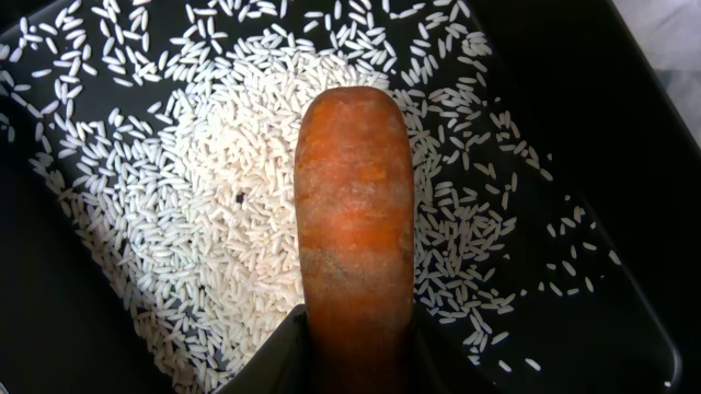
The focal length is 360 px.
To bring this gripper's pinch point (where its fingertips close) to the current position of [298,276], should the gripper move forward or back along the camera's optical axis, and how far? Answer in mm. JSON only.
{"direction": "forward", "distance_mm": 33}

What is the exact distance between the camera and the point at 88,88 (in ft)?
0.418

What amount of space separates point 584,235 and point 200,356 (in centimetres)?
15.1

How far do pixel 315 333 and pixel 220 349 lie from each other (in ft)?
0.223

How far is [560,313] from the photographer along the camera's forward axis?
5.32 inches

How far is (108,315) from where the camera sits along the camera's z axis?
4.94 inches

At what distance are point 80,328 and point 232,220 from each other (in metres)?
0.059

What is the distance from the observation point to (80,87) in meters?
0.127

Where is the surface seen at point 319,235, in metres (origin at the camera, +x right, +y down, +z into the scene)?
(-0.007, 0.008, 0.077)

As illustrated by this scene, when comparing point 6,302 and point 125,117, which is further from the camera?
point 125,117

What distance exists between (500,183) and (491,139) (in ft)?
0.055

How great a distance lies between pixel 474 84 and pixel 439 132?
0.023 meters

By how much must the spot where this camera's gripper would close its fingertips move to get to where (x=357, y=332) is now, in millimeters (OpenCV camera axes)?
(2, -4, -18)

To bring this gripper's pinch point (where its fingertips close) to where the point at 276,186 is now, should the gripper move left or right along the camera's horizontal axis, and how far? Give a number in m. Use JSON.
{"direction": "left", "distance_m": 0.027}

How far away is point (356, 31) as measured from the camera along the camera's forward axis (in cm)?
13.1

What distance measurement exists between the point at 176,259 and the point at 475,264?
0.363 feet

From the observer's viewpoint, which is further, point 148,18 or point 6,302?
point 148,18

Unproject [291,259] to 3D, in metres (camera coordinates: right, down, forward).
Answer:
(-0.022, 0.023, 0.128)

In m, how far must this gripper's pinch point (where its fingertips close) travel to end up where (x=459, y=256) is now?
0.057

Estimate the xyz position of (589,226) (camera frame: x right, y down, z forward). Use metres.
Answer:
(0.091, 0.011, 0.135)

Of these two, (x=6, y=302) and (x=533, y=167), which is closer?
(x=6, y=302)

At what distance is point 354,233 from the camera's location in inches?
2.94

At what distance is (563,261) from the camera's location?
13.5 cm

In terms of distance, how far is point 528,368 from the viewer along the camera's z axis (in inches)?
5.31

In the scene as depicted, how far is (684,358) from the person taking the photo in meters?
0.136
